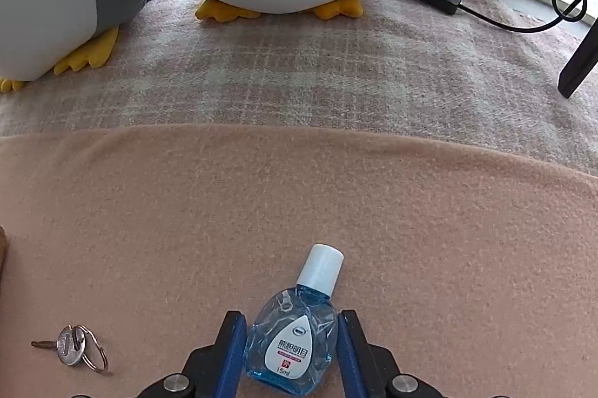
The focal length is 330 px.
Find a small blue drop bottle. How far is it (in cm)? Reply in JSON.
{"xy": [292, 335], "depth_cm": 10.4}
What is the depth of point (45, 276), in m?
0.137
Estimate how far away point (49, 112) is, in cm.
17.1
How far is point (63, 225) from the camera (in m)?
0.143
